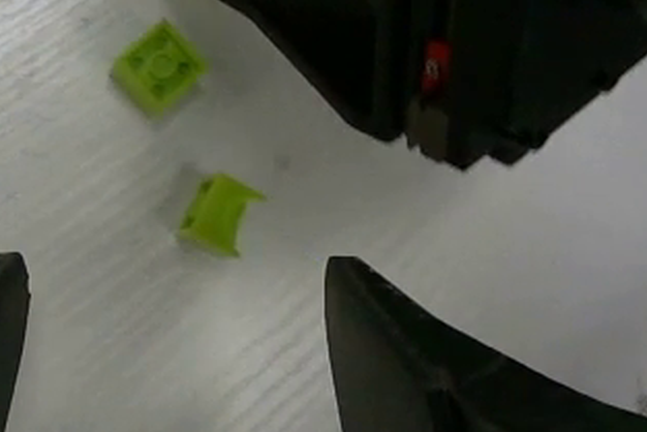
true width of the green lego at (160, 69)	19 mm.
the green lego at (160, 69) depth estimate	189 mm.
